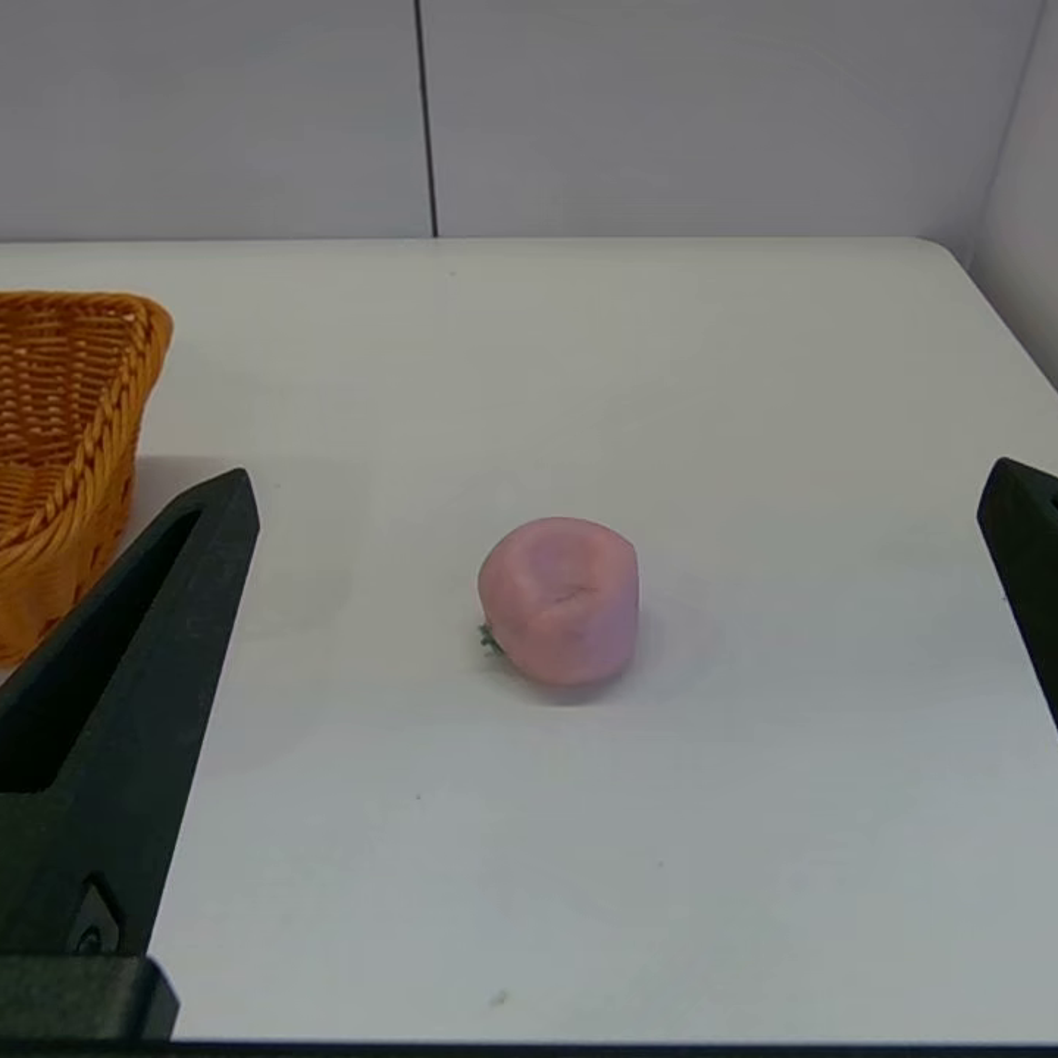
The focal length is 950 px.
| the peach at (557, 582) depth (from camera) | 13.7 in |
| the peach at (557, 582) measured width | 2.3 in |
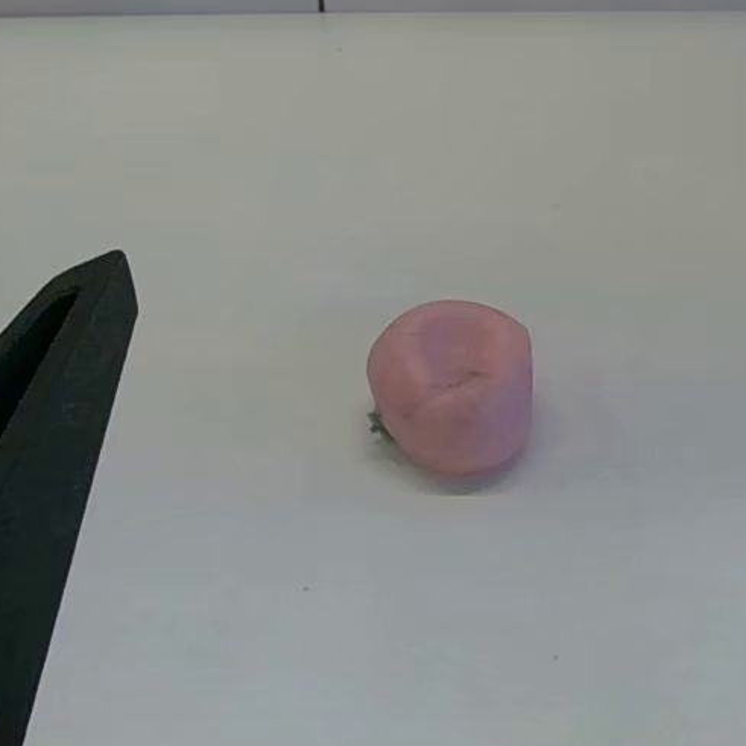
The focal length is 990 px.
| the peach at (452, 348) depth (from camera) | 13.9 in |
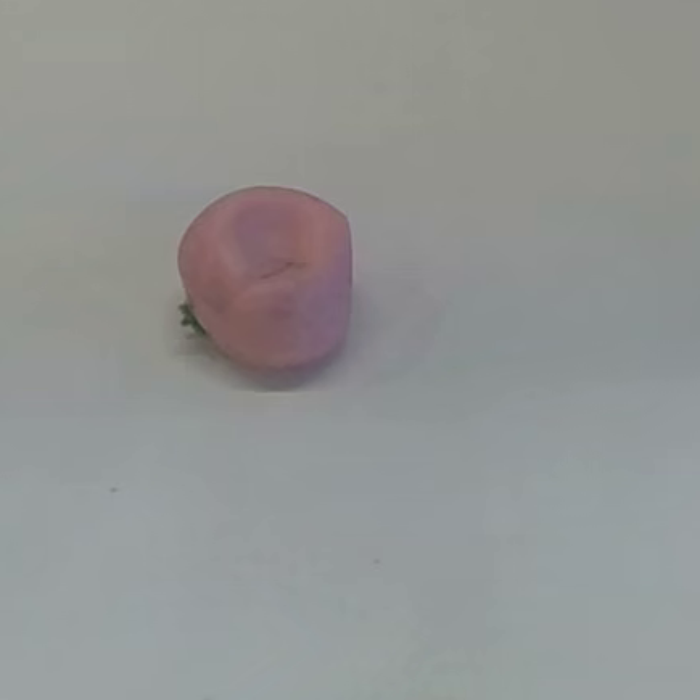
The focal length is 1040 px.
| the peach at (267, 240) depth (from camera) | 13.9 in |
